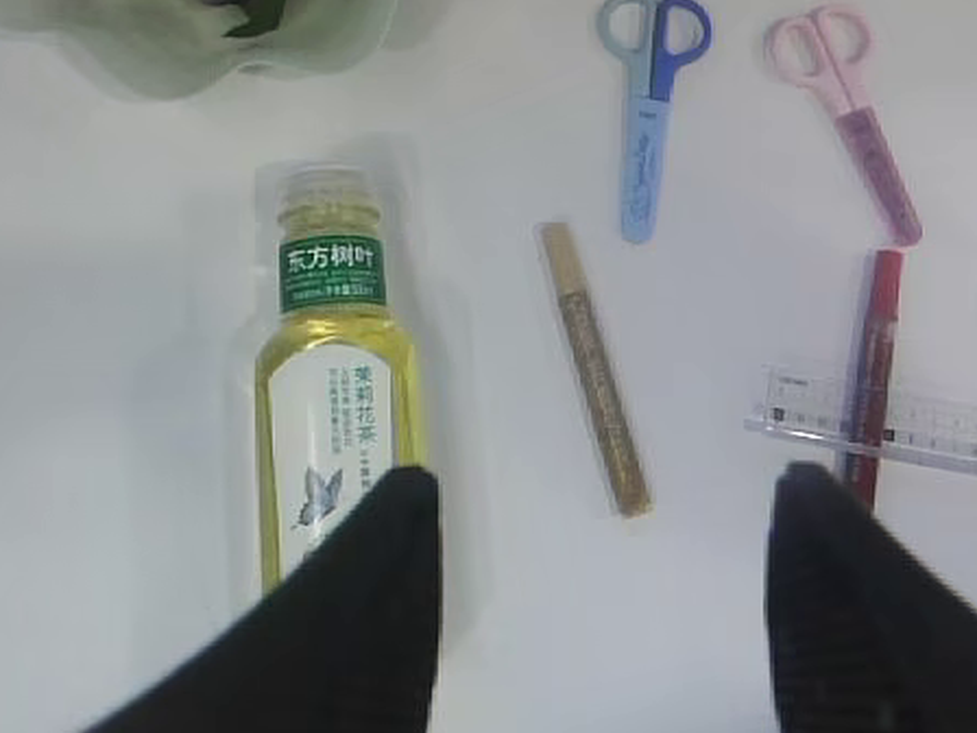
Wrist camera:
Operator: Imagine looking back at the camera from the far side of the scene. Would the scissors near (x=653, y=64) be on your right or left compared to the bottle near (x=336, y=369)?
Robot: Left.
Operator: Would packing the bottle near (x=336, y=369) away shrink the tally of items right of the gripper in the camera's view?
Robot: No.
Operator: If the screen darkens row by row starting at the bottom, which of the scissors or the bottle near (x=336, y=369) goes dark first?
Robot: The bottle.
Operator: Which way should the camera pan to bring the scissors to the middle of the frame: left or right?
Robot: Right.
